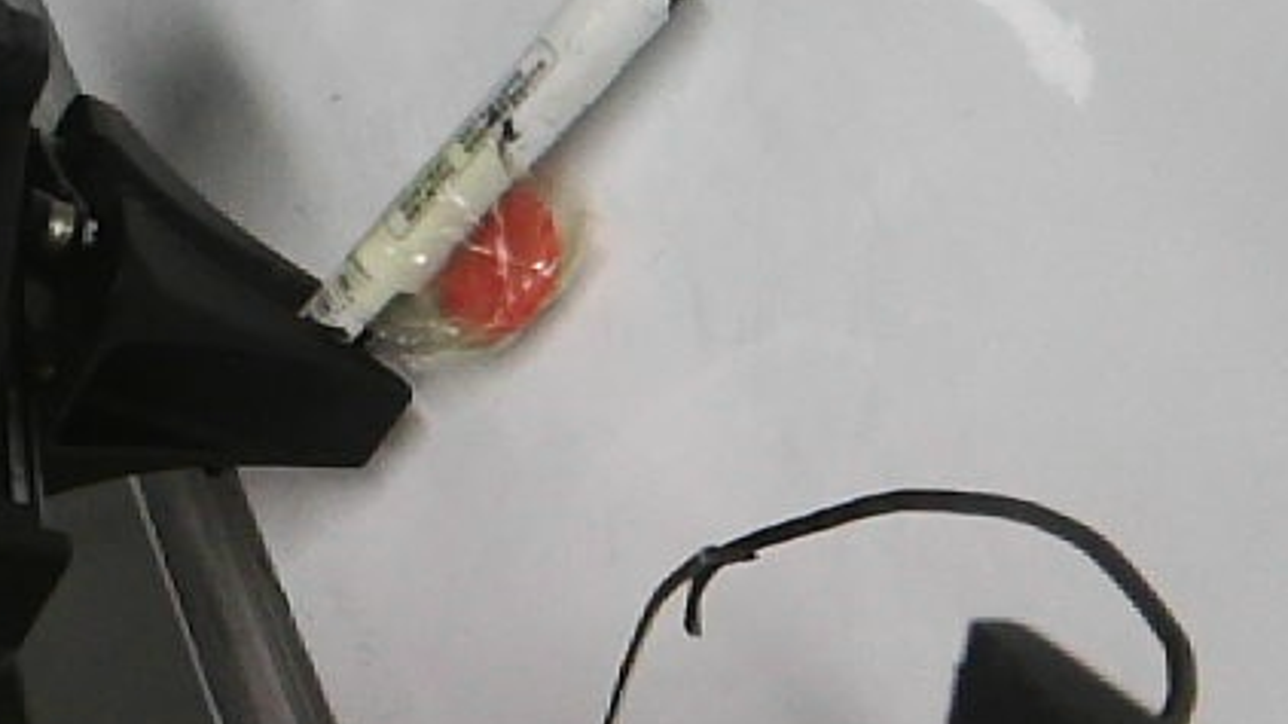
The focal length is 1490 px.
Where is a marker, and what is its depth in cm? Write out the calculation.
Position in the image: (615, 13)
Edge pixels: (477, 107), (535, 157)
Size in the image = sqrt((535 - 477)**2 + (157 - 107)**2) = 77 px
True size ~ 1.5 cm
Depth = focal length * true size / size in the image = 1490 * 1.5 / 77 = 29.0 cm
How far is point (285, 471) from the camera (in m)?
0.32
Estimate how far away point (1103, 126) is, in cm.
21.7
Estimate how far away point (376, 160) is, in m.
0.32
